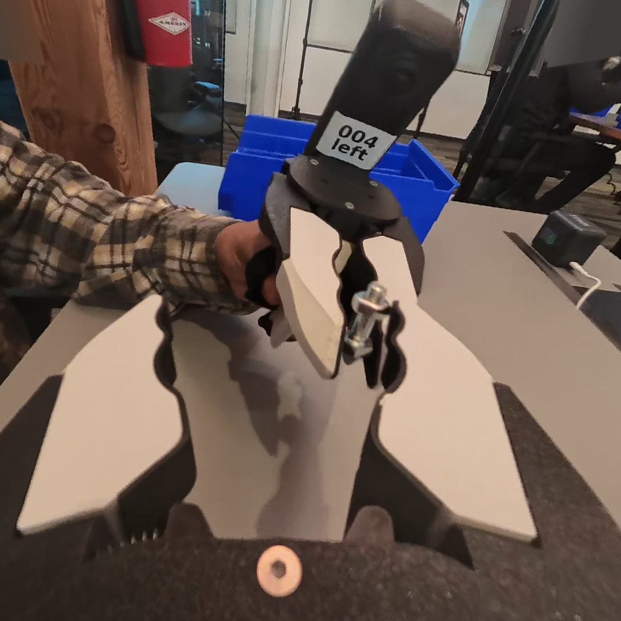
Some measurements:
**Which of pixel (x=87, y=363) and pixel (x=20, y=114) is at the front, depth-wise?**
Pixel (x=87, y=363).

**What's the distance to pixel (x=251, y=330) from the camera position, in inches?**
Approx. 13.4in.

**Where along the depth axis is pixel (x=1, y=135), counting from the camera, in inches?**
Approx. 11.9in.

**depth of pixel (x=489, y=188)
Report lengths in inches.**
Approx. 101.7in.

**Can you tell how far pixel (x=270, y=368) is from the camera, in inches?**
Approx. 12.1in.

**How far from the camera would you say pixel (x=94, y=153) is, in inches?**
Approx. 25.5in.

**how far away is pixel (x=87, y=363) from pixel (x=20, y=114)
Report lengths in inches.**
Approx. 139.0in.

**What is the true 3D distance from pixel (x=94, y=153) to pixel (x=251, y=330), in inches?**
Approx. 22.0in.

